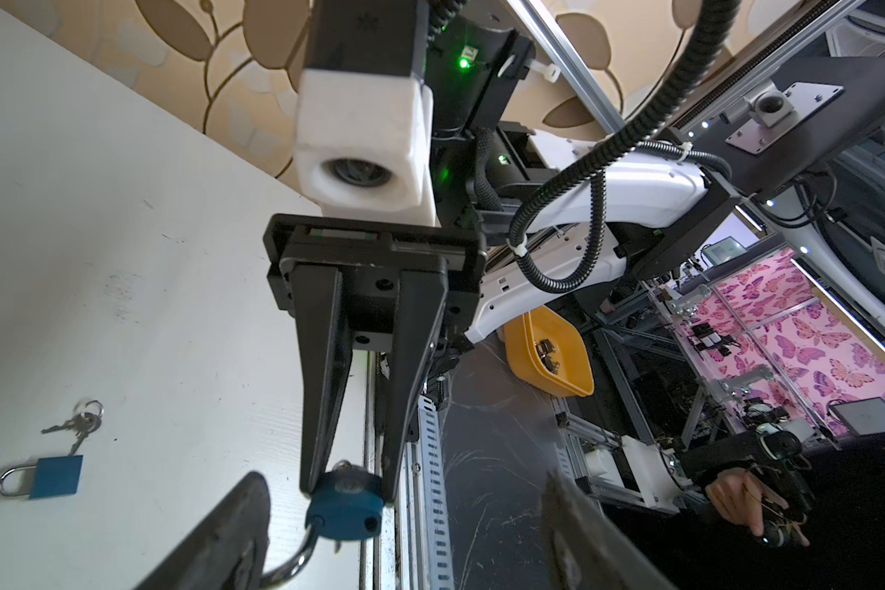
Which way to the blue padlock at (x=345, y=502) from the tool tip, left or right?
left
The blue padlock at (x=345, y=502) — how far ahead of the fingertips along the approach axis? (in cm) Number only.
1.4
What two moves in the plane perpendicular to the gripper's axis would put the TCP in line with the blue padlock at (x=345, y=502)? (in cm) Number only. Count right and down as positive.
(-1.9, 2.4)
